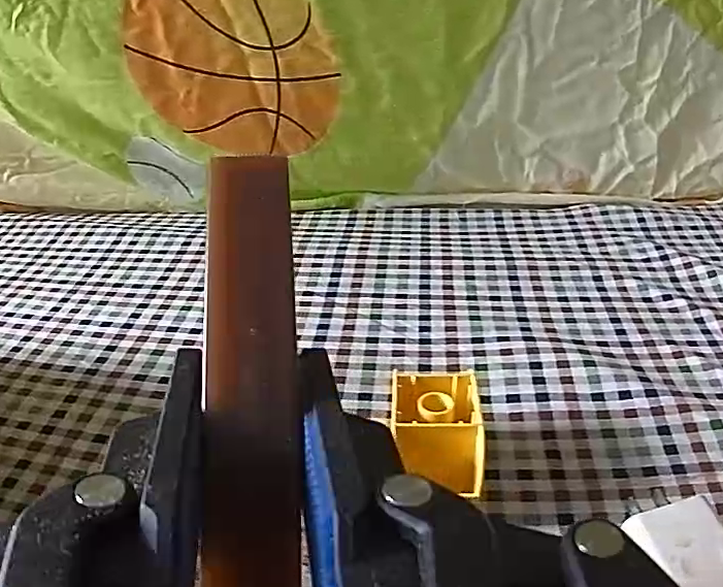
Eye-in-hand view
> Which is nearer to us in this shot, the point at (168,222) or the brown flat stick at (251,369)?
brown flat stick at (251,369)
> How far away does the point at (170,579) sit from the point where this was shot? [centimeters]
7.0
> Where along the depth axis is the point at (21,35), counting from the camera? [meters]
0.397
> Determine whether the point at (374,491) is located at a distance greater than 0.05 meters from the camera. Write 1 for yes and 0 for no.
1
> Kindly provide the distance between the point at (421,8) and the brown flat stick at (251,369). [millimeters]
369
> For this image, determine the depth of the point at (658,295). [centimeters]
36.3
